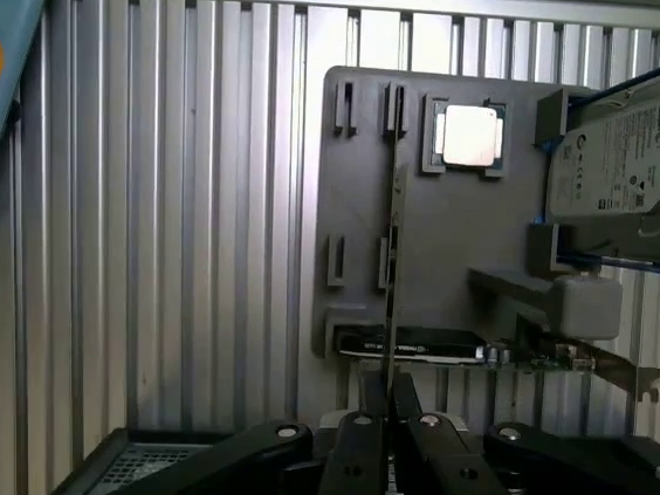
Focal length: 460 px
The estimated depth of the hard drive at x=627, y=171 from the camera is 25.4 centimeters.
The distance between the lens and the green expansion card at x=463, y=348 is 27.5 centimeters.
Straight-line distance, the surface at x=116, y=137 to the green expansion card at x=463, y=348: 28.3 centimeters.
